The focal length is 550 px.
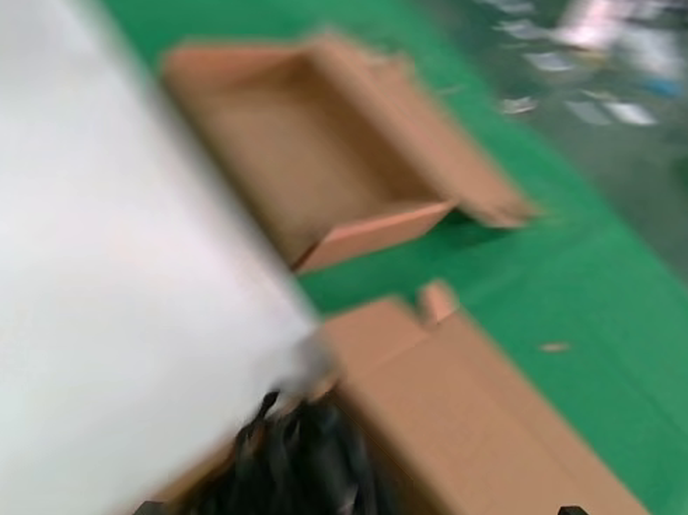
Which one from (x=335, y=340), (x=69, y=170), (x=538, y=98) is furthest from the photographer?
(x=538, y=98)

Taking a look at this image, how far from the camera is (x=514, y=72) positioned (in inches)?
123.69

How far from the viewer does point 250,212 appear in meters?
0.462

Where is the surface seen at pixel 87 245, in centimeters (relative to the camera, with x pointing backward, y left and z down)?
(-37.1, 17.6, -0.8)

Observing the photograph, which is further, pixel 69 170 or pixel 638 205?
pixel 638 205

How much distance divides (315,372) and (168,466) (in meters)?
0.124

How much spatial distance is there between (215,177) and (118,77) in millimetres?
140

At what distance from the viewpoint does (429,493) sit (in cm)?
32.2

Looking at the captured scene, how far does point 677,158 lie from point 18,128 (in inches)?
151.08

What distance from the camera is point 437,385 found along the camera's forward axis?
427 millimetres

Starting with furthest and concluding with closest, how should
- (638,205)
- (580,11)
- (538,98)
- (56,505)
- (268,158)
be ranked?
1. (580,11)
2. (538,98)
3. (638,205)
4. (268,158)
5. (56,505)

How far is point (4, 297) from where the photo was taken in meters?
0.322

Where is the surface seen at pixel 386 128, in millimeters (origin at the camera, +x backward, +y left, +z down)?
(-576, -43, -133)

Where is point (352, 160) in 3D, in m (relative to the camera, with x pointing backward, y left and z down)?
(-0.601, -0.009, -0.105)

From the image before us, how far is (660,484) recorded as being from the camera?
49.2 cm

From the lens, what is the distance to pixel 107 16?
0.568m

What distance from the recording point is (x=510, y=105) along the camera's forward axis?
0.887m

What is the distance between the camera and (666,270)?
767 mm

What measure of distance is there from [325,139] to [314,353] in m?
0.285

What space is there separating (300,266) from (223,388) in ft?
0.413

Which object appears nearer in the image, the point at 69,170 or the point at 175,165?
the point at 69,170

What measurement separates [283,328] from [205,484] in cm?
15.1

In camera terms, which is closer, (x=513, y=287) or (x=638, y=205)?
(x=513, y=287)
